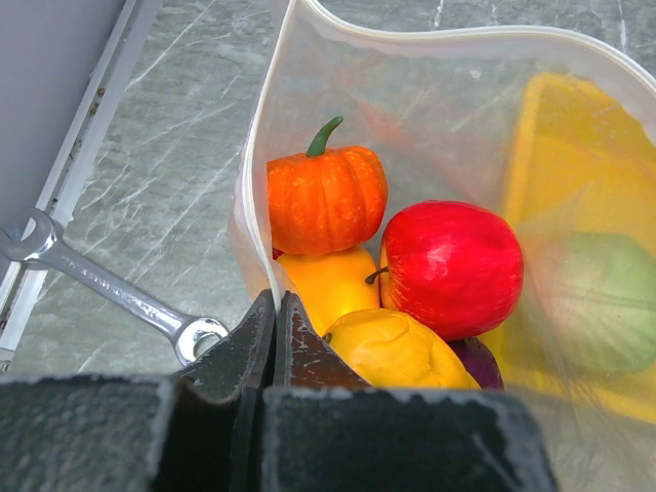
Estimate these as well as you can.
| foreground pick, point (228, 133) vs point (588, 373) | point (588, 373) |
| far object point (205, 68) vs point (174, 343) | point (205, 68) |
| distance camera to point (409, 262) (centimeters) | 22.4 |
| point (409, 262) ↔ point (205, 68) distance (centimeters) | 30.9 |
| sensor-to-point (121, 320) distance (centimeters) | 34.4 |
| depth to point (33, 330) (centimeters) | 33.8 |
